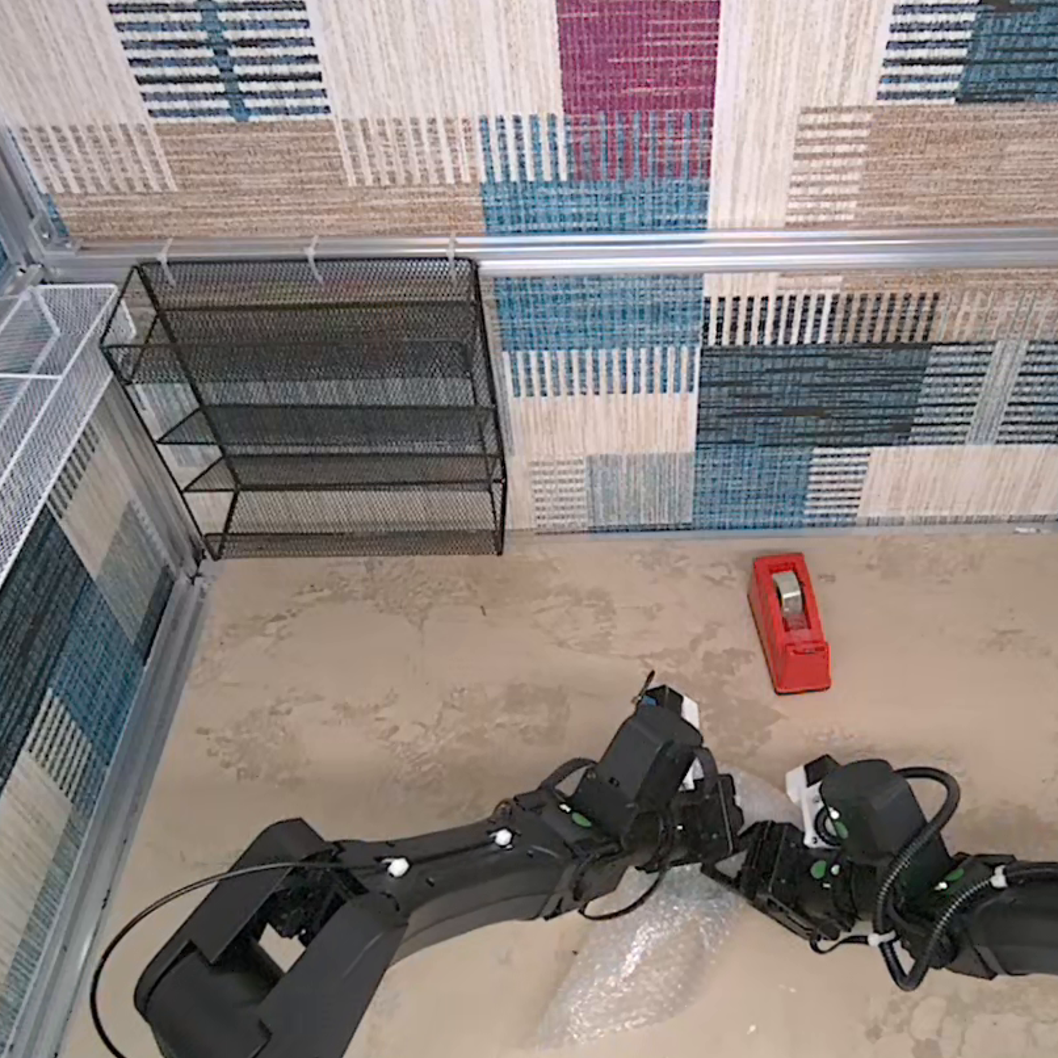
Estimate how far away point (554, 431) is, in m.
1.149
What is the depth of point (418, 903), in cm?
52.2
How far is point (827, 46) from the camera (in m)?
0.830
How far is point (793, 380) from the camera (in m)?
1.106
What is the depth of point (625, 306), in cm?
103.0
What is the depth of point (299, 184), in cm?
91.4
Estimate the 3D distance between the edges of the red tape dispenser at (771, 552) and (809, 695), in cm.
16.5
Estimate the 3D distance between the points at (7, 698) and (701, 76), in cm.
82.8
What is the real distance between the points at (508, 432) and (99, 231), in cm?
44.2
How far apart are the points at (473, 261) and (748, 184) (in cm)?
26.9
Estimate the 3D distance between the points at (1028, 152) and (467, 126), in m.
0.506
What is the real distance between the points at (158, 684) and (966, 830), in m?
0.908
